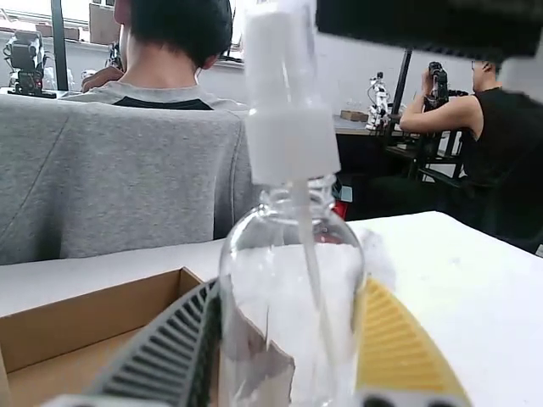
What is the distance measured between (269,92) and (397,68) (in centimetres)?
312.3

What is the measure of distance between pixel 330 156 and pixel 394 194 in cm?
187.9

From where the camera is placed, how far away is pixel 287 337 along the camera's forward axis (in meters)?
0.103

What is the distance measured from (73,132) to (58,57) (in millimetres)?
1031

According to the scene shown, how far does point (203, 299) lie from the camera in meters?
0.108

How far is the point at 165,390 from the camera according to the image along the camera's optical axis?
0.078 metres

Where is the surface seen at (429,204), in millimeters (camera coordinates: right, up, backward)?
(728, -3, -1778)

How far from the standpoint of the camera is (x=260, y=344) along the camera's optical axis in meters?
0.106

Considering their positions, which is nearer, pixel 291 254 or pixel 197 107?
pixel 291 254

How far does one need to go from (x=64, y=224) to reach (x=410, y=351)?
17.33 inches

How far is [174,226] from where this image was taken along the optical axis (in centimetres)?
49.6

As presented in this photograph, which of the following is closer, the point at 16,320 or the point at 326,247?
the point at 326,247

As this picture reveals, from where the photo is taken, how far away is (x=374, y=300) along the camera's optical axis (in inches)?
4.30

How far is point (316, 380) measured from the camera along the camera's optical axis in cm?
10.5

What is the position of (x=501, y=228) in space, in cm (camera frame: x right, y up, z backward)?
(92.8, -9.9, -155.5)

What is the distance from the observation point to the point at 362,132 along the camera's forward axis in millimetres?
2232

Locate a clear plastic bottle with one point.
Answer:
(288,254)
